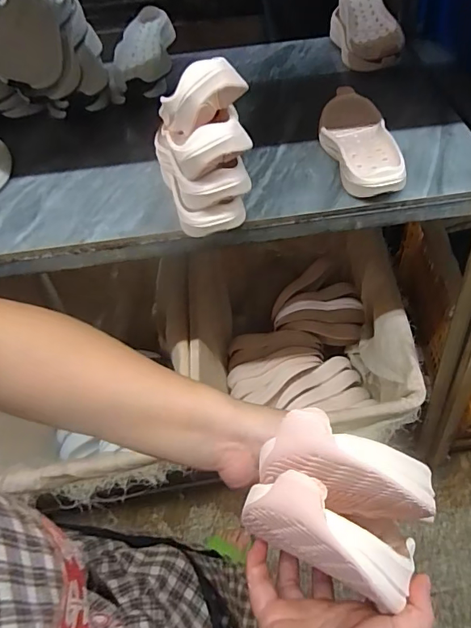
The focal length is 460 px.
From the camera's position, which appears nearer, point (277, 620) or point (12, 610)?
point (12, 610)

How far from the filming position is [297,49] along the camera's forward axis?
97.3 centimetres

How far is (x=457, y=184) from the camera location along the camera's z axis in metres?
0.583

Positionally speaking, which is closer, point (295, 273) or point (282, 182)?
point (282, 182)

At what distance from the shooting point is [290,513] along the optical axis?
0.821ft

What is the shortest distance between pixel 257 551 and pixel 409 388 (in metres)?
0.658

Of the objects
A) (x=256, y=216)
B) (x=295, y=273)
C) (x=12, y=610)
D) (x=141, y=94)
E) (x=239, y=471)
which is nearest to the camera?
(x=12, y=610)

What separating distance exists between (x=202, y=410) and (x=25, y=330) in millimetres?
138

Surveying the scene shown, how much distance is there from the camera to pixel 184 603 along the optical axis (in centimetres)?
41.0

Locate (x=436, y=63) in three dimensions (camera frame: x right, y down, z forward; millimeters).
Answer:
(421, -523, 857)

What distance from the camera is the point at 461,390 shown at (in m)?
0.945

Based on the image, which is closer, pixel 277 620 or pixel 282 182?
pixel 277 620

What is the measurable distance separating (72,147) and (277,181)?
1.534ft

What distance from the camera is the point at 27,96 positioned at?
2.798 feet

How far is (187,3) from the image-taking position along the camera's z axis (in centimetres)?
156.5

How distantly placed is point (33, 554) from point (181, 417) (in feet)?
0.446

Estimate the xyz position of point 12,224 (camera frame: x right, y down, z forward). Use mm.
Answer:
(-302, -132, 706)

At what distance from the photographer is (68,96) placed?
84.1 cm

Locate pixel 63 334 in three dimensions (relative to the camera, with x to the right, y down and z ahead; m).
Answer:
(-0.121, 0.013, 0.371)

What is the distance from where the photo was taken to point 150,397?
0.357 metres

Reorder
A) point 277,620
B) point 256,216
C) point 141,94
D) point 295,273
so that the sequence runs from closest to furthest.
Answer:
point 277,620 → point 256,216 → point 141,94 → point 295,273

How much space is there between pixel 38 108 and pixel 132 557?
0.783 metres

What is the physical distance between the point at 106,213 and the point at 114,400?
388 millimetres
